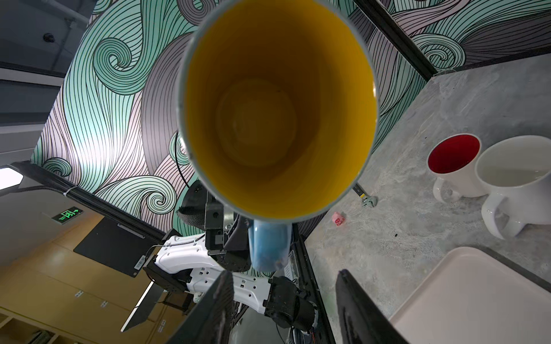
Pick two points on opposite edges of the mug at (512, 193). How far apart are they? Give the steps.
True size: about 13.8 cm
Endpoints: (512, 137), (512, 236)
Size in pixels = 236 - 137 = 99 px
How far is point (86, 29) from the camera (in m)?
0.556
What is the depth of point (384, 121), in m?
0.725
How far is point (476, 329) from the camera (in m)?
0.266
